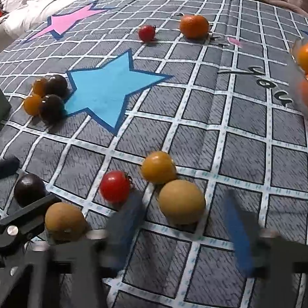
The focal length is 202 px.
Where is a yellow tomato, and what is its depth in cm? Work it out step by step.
Position in the image: (158, 167)
Edge pixels: (141, 175), (173, 161)
Apparent size = √((173 - 141)² + (175 - 161)²) = 35 px
True size ≈ 2.3 cm
Distance = focal length · true size / apparent size = 202 · 2.3 / 35 = 13.3 cm
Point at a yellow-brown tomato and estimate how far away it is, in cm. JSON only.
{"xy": [182, 201], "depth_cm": 10.6}
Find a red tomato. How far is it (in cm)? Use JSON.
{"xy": [146, 33], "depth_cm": 23.1}
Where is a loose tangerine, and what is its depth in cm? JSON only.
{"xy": [194, 26], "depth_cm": 22.4}
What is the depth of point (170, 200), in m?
0.107
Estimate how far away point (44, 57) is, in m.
0.246
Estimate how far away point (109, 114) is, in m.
0.169
